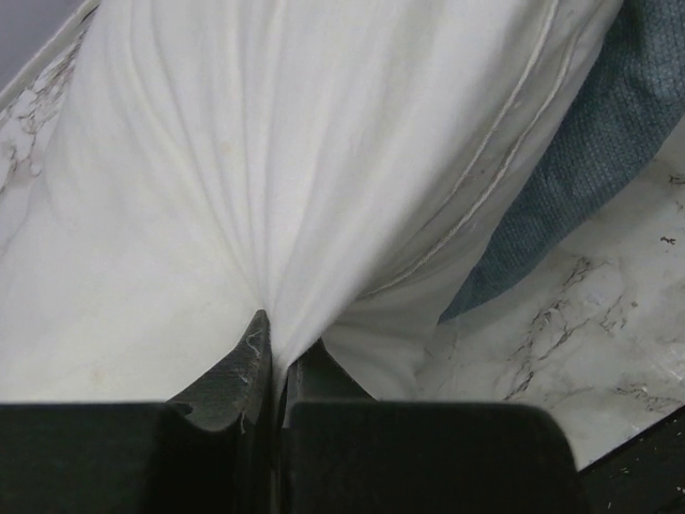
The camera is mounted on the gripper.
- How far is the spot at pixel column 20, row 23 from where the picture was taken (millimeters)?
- 563 millimeters
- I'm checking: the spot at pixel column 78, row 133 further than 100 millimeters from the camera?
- yes
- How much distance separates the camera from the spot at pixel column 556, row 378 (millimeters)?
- 358 millimeters
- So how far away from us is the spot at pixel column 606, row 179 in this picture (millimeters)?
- 254 millimeters
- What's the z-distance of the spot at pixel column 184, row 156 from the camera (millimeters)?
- 159 millimeters
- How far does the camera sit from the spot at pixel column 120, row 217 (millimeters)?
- 172 millimeters
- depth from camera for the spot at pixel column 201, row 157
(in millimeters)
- 153 millimeters
